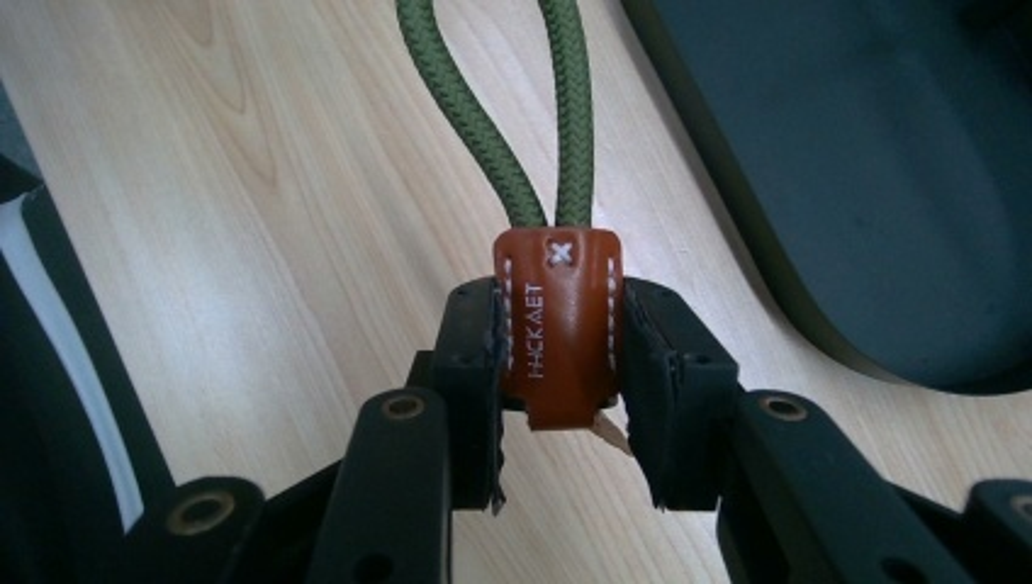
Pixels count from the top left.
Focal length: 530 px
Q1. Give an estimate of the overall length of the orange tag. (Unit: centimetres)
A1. About 3.2 cm.

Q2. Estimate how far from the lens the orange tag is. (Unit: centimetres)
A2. About 8.3 cm.

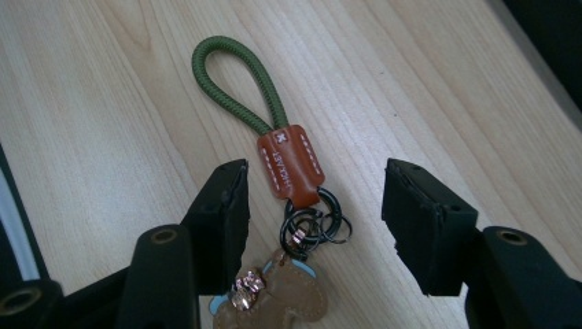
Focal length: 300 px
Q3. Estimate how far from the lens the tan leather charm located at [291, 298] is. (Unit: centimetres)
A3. About 13.8 cm.

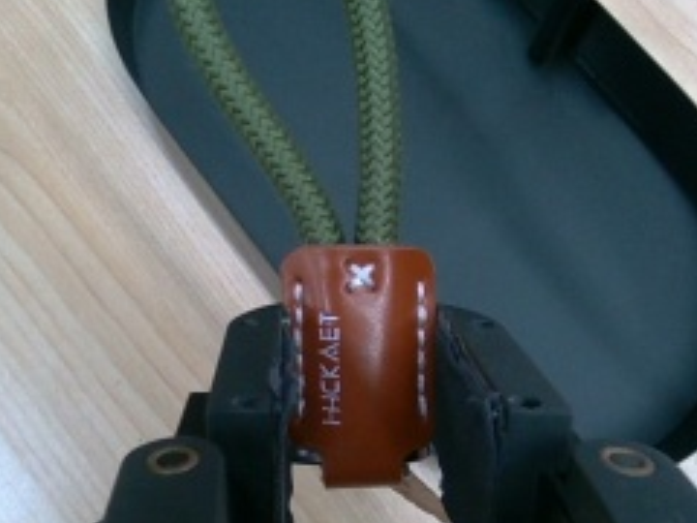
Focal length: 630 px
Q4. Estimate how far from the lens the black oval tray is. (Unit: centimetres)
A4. About 24.6 cm.

